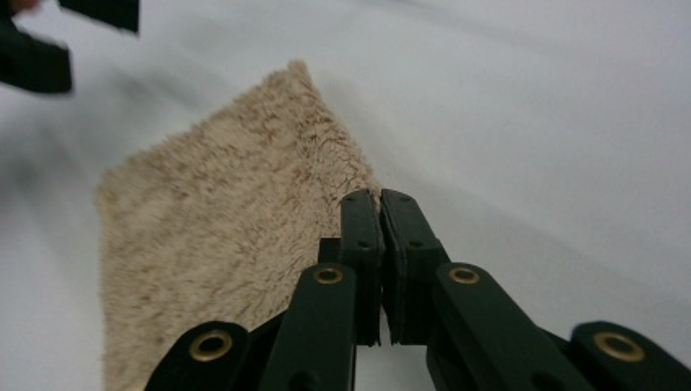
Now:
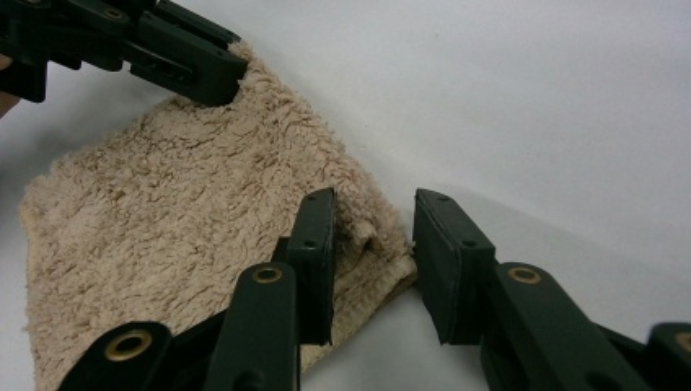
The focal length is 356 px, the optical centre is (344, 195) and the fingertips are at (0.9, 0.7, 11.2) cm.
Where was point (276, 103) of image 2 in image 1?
[317, 119]
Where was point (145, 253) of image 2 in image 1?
[200, 247]
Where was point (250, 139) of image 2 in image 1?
[290, 153]
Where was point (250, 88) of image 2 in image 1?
[294, 98]
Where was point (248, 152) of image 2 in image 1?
[288, 166]
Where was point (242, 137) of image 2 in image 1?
[284, 151]
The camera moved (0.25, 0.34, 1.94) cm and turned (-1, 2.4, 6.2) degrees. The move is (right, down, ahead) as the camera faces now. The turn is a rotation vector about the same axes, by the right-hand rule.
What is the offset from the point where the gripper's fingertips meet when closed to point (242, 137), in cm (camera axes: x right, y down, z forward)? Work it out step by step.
In image 1: (284, 151)
Lens distortion: small, but the parallax is too slight for a reliable depth
Depth ≈ 14.6 cm
Right of the camera = (x − centre x) × depth ÷ focal length = (242 − 344) × 14.6 ÷ 356 = -4.2 cm
Down from the camera = (y − centre y) × depth ÷ focal length = (137 − 195) × 14.6 ÷ 356 = -2.4 cm
From the fingertips = (right, down, depth) − fingertips = (-4.2, -2.4, 14.6) − (0.9, 0.7, 11.2) = (-5.1, -3.1, 3.4) cm
Would the fingertips close on that exact spot? no
